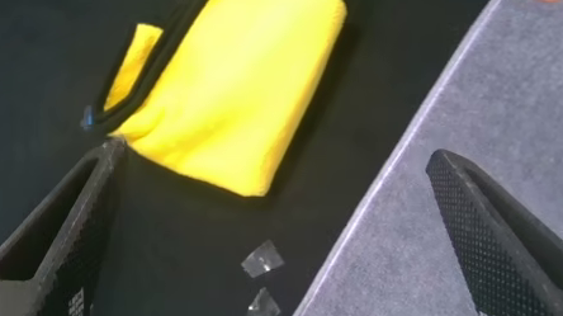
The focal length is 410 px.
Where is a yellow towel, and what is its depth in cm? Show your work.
Location: (235, 84)
Endpoints: (179, 43), (305, 106)
Size in pixels = sqrt((305 - 179)^2 + (106 - 43)^2) = 141 px
Actual size: about 10.3 cm
Depth = focal length * actual size / size in pixels = 410 * 10.3 / 141 = 30.0 cm
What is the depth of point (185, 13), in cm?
30.5
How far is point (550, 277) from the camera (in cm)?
8.3
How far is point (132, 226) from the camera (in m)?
0.340
